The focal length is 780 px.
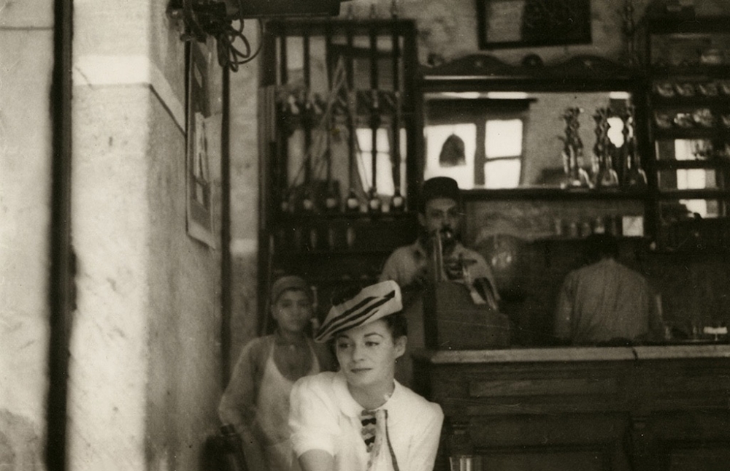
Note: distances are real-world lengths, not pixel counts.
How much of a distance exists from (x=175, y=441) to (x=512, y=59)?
13.6ft

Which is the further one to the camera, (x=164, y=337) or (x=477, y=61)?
(x=477, y=61)

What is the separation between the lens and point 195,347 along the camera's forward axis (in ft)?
10.1

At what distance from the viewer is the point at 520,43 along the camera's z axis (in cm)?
567

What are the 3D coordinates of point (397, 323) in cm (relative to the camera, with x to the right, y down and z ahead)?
(11, 30, 264)

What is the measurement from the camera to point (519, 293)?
5.48 m

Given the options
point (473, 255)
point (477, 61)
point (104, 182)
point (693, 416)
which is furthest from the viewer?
point (477, 61)

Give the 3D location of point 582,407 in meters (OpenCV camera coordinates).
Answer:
(0.92, 0.72, 3.30)

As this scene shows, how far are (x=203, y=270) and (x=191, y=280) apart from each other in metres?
0.40

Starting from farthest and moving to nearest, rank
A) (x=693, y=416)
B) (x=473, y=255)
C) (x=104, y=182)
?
(x=473, y=255), (x=693, y=416), (x=104, y=182)

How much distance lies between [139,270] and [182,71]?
91 cm

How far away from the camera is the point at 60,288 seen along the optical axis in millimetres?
2039

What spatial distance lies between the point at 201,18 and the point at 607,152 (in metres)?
3.78

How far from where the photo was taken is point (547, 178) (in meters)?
5.57

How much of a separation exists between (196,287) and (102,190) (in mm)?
1084

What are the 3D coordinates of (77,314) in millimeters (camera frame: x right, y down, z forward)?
(-761, 209, 2070)

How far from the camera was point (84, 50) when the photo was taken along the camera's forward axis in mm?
2125

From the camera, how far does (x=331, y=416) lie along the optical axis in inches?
97.3

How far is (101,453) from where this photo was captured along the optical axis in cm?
204

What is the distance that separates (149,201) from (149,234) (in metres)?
0.09

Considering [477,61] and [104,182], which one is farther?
[477,61]

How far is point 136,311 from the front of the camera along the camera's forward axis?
2.09 meters
